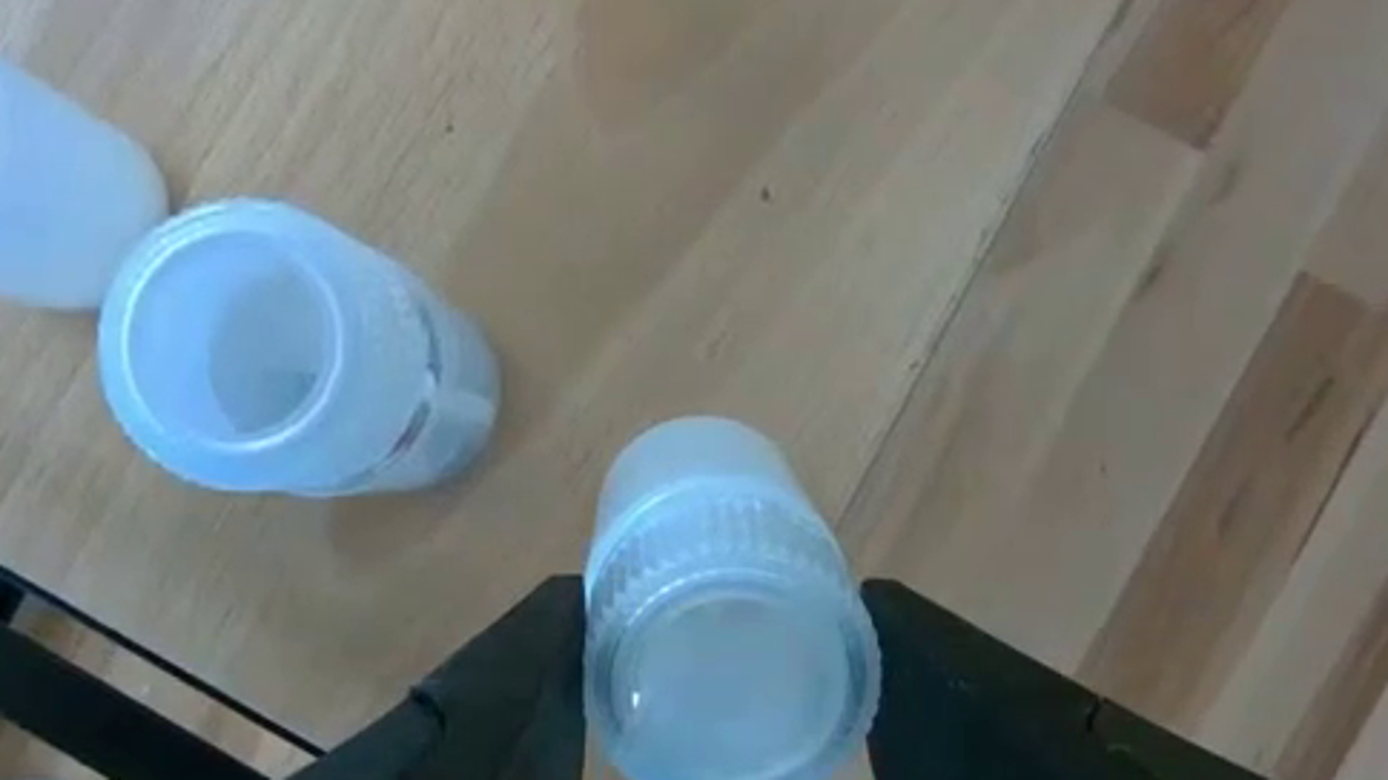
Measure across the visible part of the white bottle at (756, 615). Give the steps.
Actual span ≈ 2.9 cm
Endpoints: (587, 619), (868, 613)
Span in pixels = √((868 − 587)² + (619 − 613)²) = 281 px
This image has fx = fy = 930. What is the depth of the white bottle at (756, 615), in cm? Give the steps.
Depth = focal length × actual span ÷ span in pixels = 930 × 2.9 ÷ 281 = 9.6 cm
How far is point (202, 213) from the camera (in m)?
0.10
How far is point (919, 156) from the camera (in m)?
0.16
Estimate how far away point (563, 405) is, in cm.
15.9
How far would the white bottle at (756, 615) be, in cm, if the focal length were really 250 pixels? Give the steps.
Depth = focal length × actual span ÷ span in pixels = 250 × 2.9 ÷ 281 = 2.6 cm
